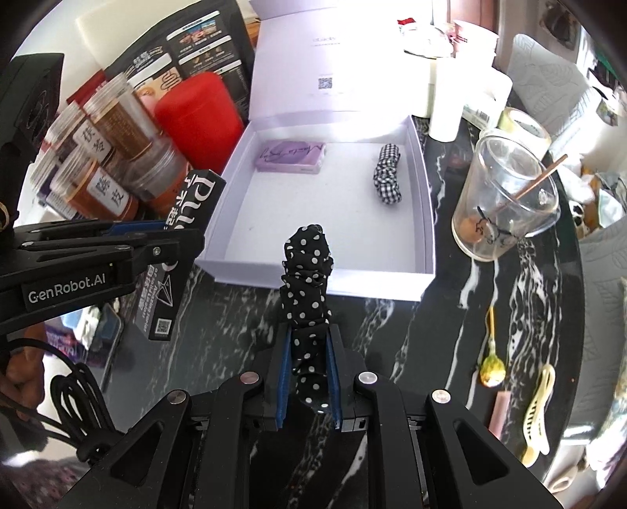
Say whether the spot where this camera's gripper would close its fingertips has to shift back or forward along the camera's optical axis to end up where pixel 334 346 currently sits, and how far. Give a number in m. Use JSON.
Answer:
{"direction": "back", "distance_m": 0.037}

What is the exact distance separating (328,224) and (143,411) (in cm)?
34.0

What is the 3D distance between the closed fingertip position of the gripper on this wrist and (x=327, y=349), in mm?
29

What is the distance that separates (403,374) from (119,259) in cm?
22.2

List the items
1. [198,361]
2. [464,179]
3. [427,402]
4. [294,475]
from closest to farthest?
[427,402], [294,475], [198,361], [464,179]

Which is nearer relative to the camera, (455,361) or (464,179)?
(455,361)

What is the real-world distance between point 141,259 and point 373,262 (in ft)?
0.67

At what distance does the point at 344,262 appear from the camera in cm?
24.4

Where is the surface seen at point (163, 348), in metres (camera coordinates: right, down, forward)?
(-0.180, 0.101, 0.249)

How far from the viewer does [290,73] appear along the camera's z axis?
0.26 meters

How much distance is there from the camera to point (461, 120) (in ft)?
1.00

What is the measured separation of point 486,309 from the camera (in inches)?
7.65

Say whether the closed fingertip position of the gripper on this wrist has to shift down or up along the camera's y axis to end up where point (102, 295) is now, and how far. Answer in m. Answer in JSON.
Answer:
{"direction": "up", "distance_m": 0.026}

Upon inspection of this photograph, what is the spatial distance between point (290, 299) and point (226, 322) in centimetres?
15.8

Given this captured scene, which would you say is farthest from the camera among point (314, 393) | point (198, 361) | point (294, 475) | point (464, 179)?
point (464, 179)

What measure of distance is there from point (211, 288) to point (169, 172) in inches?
5.92

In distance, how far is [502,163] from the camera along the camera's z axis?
5.80 inches

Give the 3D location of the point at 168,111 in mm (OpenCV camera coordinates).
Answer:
(-170, -190, 210)

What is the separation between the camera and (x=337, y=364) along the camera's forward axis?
0.08 metres

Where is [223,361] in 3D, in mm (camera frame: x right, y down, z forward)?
(-90, 99, 230)

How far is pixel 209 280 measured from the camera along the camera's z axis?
0.890ft

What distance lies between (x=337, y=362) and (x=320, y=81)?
335 millimetres

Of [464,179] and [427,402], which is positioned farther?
[464,179]

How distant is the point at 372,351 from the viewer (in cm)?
20.7

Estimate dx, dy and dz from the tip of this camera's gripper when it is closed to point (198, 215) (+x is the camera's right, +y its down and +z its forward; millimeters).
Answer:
(-72, -70, 12)

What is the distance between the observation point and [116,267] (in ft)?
0.23

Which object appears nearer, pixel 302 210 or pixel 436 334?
pixel 436 334
